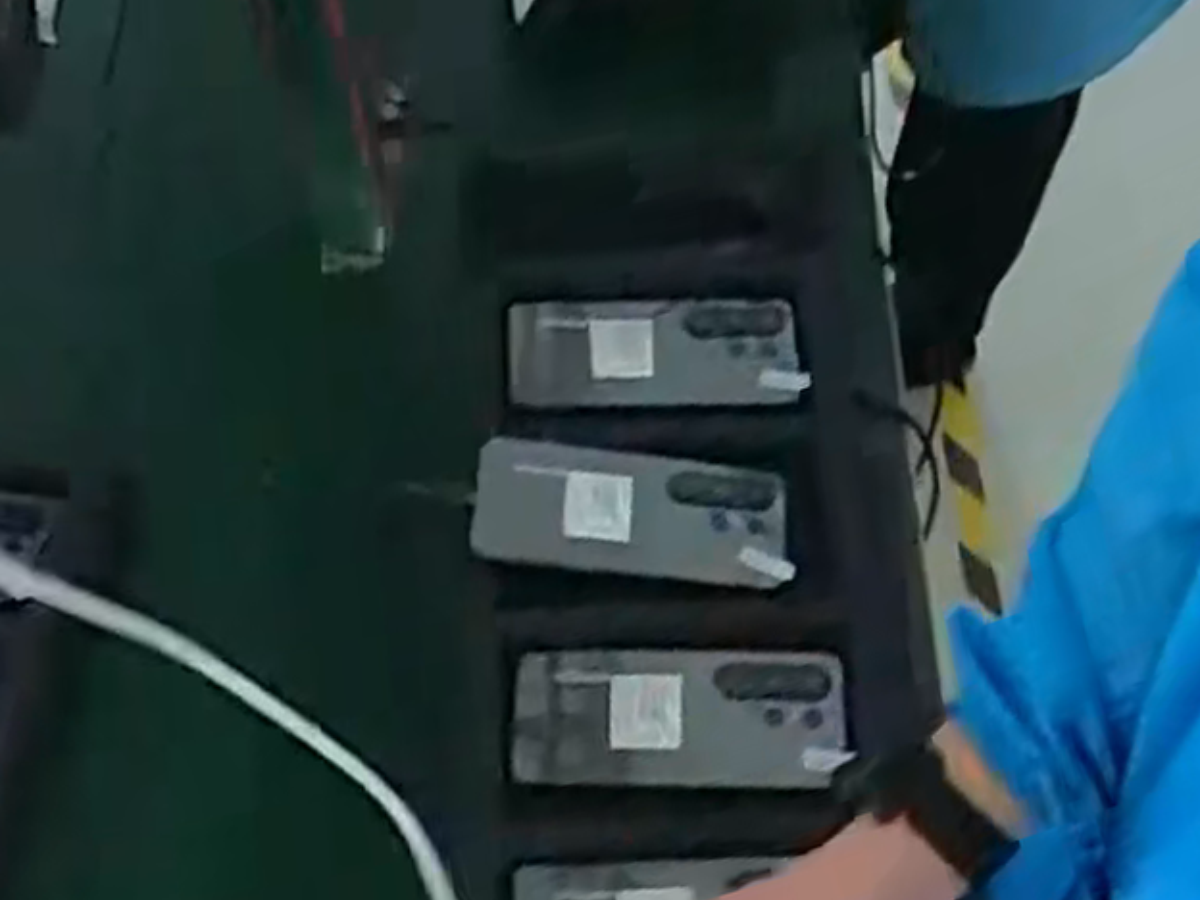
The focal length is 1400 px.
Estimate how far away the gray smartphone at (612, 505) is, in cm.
75.3
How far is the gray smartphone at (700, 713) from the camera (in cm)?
70.9
